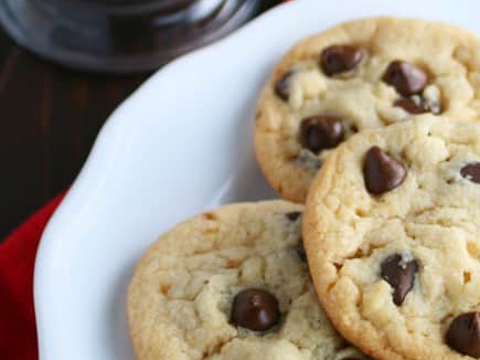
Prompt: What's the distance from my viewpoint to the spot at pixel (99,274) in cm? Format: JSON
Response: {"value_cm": 44}

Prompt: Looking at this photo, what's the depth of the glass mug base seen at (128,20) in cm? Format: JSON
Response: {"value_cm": 55}

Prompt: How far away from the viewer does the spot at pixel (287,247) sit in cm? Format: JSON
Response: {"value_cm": 44}

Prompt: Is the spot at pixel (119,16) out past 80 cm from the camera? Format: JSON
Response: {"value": false}

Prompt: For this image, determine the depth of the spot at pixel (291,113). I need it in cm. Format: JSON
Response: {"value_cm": 47}

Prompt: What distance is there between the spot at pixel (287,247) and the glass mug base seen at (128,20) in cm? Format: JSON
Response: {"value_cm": 13}

